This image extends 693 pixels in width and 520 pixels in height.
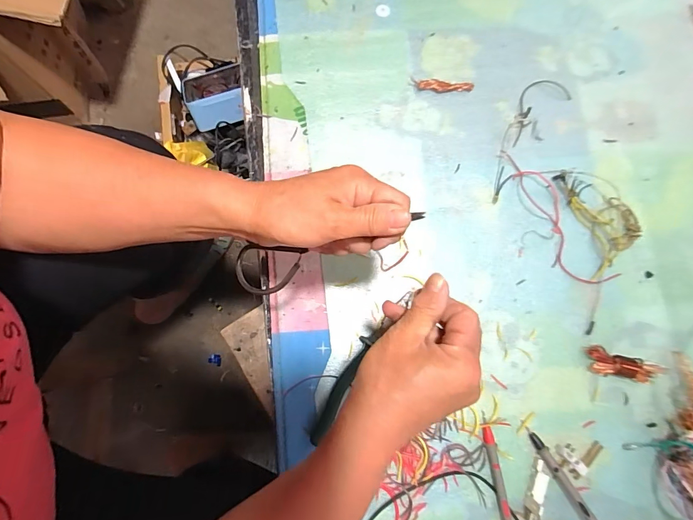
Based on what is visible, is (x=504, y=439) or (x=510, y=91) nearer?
(x=504, y=439)

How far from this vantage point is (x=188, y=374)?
0.71 metres

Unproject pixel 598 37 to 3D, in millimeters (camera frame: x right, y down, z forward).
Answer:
(357, -315, 524)

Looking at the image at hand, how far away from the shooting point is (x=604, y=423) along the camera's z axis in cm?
43.1

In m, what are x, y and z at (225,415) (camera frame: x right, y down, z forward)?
(-0.221, 0.284, 0.676)

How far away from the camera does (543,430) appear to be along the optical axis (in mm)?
424

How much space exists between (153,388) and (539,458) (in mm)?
649

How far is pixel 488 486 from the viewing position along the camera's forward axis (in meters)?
0.42

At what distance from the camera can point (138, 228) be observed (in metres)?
0.28

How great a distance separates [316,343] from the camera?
1.444 ft

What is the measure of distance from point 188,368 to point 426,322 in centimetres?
60.0

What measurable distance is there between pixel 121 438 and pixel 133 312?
0.23 metres

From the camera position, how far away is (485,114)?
1.632 feet

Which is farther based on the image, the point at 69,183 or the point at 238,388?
the point at 238,388

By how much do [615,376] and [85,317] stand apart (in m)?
0.62

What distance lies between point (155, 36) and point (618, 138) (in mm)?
938

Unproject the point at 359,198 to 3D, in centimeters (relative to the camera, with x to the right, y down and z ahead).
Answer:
(1.0, -4.4, 26.4)

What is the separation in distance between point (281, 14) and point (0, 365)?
0.52m

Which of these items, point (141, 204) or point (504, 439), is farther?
point (504, 439)

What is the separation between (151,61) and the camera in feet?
2.70

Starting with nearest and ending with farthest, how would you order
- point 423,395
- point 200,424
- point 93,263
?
point 423,395
point 93,263
point 200,424

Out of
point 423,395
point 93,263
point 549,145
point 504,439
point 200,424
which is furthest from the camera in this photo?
point 200,424

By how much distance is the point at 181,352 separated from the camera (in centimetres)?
71.5
